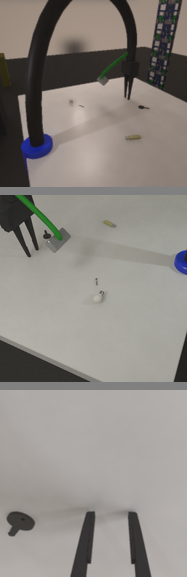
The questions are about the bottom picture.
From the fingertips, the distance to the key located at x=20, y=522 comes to four inches.
